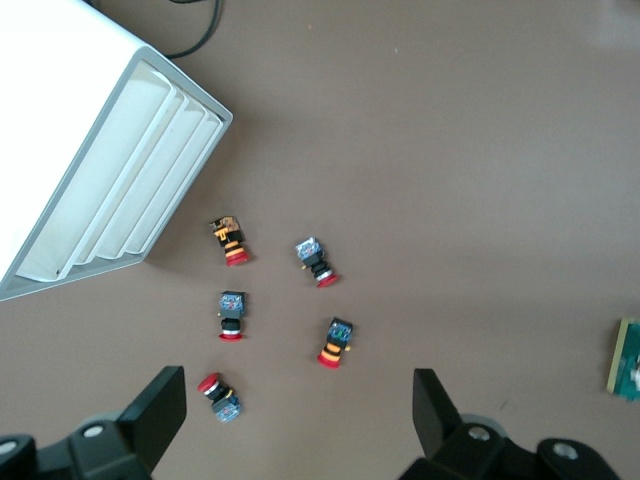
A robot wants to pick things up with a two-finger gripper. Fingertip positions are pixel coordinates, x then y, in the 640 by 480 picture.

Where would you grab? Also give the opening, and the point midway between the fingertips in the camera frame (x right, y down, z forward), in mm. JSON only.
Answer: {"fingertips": [[320, 335], [350, 346]], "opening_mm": 54, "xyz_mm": [20, 160, 640]}

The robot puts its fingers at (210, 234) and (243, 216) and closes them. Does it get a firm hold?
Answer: Yes

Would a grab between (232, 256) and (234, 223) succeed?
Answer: No

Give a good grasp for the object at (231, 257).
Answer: [[214, 240], [249, 237]]

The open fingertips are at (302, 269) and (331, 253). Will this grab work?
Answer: Yes

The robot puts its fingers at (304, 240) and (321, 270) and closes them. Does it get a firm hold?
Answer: No

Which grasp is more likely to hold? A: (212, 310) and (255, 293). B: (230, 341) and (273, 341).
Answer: A

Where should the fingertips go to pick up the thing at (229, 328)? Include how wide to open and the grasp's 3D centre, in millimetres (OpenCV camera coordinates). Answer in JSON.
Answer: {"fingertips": [[218, 313], [250, 316]], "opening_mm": 54, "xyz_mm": [-148, 117, 644]}

